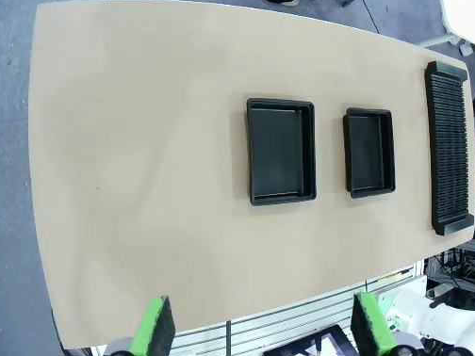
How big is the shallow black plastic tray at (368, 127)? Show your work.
Real size: about 18.8 cm
Edges: (367, 109), (371, 194)
Apparent size = sqrt((371 - 367)^2 + (194 - 109)^2) = 85 px
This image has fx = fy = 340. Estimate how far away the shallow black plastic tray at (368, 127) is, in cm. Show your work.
Distance from the camera = focal length * real size / apparent size = 340 * 18.8 / 85 = 75.2 cm
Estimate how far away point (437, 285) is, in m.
2.154
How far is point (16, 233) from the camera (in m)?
1.121
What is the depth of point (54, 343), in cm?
121.5
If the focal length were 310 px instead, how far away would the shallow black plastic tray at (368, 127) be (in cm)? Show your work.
Distance from the camera = focal length * real size / apparent size = 310 * 18.8 / 85 = 68.6 cm
